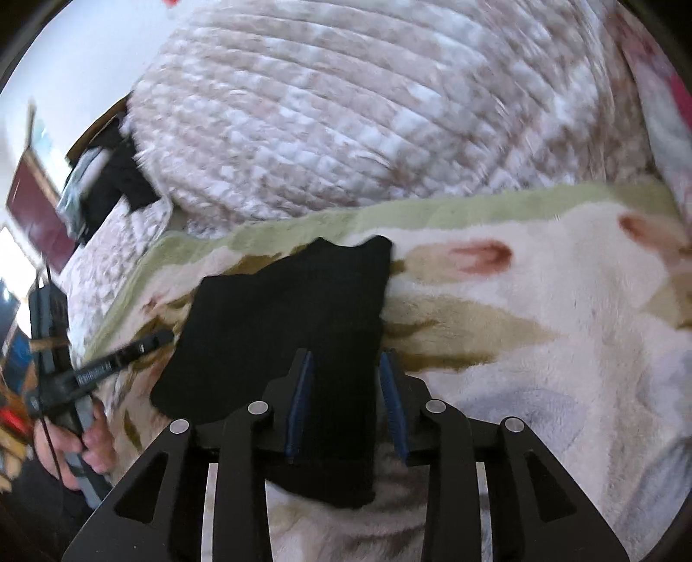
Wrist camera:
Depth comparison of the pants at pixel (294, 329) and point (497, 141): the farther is point (497, 141).
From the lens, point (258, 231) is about thirty-eight centimetres away.
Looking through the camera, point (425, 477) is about twelve centimetres away.
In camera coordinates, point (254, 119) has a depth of thirty-three centimetres.
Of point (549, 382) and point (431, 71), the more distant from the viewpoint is point (431, 71).
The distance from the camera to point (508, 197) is twenty-four centimetres.
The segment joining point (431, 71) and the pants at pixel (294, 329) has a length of thirty centimetres.
